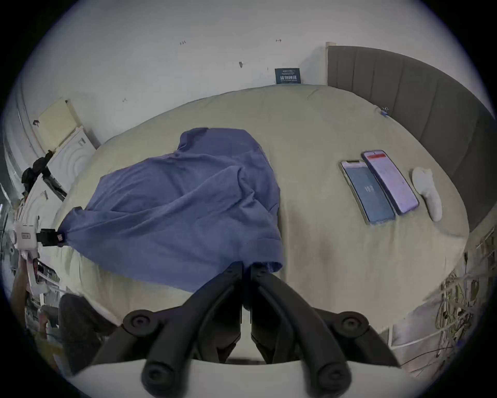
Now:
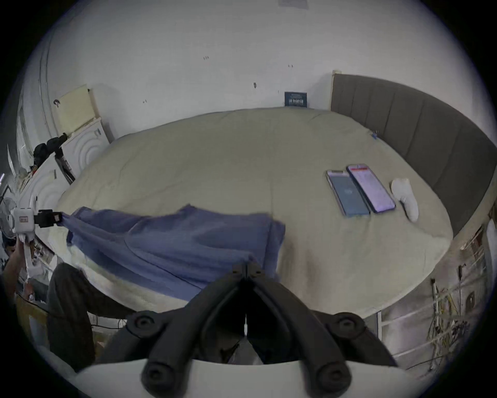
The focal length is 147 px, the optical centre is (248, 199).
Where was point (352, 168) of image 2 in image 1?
[369, 156]
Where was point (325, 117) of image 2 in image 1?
[323, 93]
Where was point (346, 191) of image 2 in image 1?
[366, 187]
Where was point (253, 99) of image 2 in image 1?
[241, 80]
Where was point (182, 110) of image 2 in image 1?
[164, 103]
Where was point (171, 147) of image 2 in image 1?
[152, 147]
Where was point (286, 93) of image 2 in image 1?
[276, 70]
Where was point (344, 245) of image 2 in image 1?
[370, 265]
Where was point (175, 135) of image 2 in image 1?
[157, 131]
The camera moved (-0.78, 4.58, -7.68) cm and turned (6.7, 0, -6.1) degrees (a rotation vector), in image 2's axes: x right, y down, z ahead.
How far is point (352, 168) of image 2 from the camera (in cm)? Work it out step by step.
In image 1: (369, 156)
Lens distortion: too large to triangulate
Depth by eye ≈ 33.7 cm
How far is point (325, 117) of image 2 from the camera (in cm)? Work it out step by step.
In image 1: (323, 93)
Lens distortion: too large to triangulate
Depth by eye ≈ 66.9 cm
